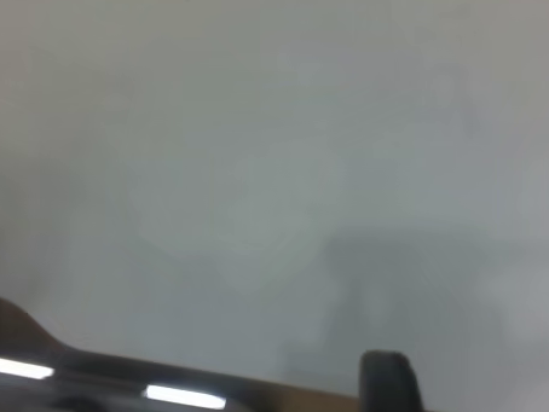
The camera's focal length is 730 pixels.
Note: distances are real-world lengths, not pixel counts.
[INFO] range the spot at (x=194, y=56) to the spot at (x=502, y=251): 232mm.
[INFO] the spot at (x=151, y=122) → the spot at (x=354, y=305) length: 175mm.
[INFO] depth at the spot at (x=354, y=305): 466mm.
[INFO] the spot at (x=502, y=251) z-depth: 468mm.
